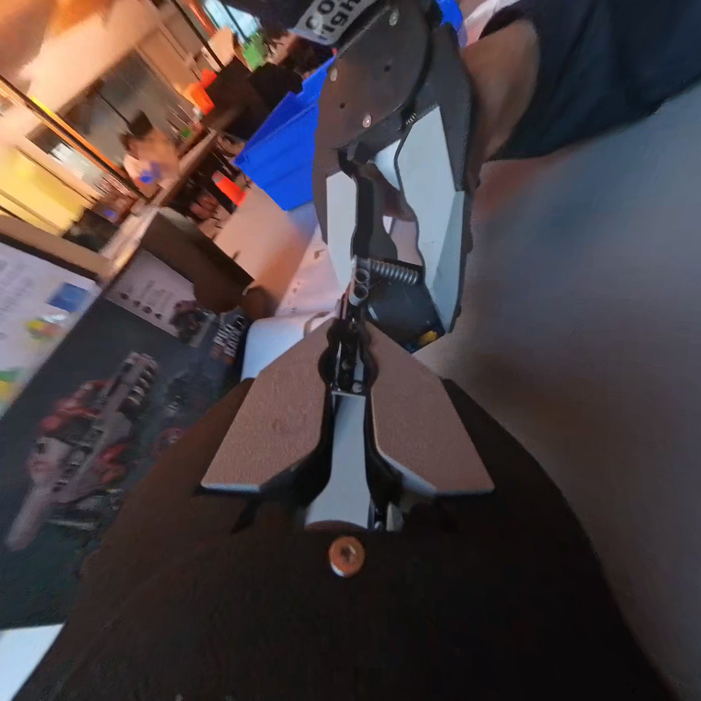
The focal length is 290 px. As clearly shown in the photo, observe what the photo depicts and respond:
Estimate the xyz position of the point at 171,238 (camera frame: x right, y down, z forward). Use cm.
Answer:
(-20.2, -12.6, 33.1)

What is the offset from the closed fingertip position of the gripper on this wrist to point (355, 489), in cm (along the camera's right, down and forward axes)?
(0.3, 10.2, 3.1)

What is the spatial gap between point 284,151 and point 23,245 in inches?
12.62

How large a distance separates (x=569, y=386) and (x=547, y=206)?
141 millimetres

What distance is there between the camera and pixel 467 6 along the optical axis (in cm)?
51.1

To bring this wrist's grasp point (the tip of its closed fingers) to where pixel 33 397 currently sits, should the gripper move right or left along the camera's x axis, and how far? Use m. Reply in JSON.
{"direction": "left", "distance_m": 0.203}

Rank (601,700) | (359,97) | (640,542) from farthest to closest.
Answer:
1. (359,97)
2. (640,542)
3. (601,700)

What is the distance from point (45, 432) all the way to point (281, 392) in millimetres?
208

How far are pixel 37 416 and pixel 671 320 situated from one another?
1.190 ft

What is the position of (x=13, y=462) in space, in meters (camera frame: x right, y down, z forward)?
(-0.205, 0.068, 0.179)

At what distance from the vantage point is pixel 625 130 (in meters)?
0.209

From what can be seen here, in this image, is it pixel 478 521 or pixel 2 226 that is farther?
pixel 2 226

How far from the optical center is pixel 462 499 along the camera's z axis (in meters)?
0.062

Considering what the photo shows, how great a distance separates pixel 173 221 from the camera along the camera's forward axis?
33.8 cm

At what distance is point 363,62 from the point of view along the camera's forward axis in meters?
0.153

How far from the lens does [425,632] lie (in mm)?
42

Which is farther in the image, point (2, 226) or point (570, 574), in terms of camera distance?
point (2, 226)

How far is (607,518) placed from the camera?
11.9 cm

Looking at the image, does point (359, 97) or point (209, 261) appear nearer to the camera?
point (359, 97)

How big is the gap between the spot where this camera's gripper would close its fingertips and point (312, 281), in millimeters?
199

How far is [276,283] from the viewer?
0.389 metres

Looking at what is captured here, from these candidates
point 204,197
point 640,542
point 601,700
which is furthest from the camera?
point 204,197

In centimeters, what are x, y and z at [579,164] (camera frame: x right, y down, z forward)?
(16.8, -13.7, 21.6)

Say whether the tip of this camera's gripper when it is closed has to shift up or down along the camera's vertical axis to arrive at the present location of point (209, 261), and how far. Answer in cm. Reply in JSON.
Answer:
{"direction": "up", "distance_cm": 9.8}

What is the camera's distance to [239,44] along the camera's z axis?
4.169 metres

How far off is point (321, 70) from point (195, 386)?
1.763ft

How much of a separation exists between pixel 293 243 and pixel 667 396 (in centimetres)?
40.9
